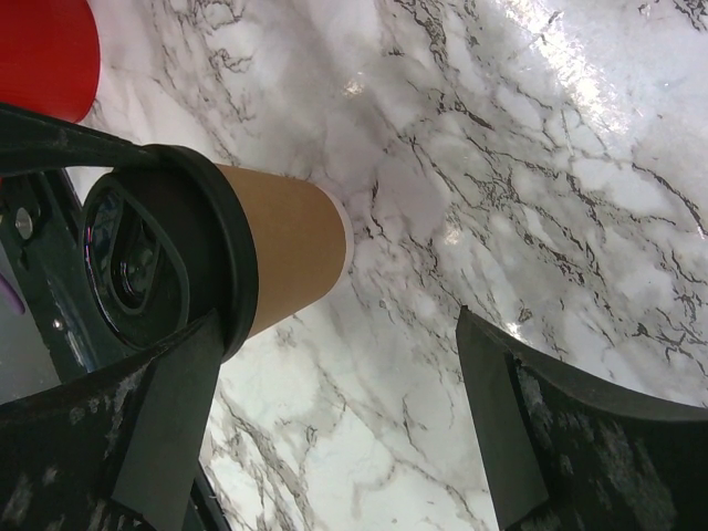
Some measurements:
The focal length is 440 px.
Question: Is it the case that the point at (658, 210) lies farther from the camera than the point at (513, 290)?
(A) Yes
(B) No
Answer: B

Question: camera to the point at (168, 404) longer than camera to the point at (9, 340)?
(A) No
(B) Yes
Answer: A

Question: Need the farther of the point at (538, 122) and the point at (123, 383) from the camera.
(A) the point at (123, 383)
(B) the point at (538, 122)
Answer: B

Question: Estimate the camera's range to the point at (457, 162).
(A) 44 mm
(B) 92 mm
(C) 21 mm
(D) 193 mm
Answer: D

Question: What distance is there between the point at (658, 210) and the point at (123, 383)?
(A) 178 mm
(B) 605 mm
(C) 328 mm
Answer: A

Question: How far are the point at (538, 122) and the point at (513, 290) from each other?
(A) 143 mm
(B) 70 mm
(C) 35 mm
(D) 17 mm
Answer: B

